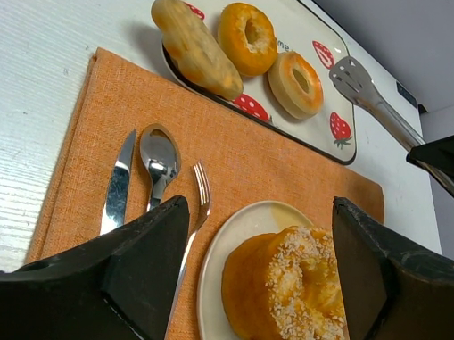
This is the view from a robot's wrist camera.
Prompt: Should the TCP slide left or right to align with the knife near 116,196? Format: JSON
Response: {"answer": "left"}

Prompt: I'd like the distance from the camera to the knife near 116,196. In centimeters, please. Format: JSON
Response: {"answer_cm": 28.8}

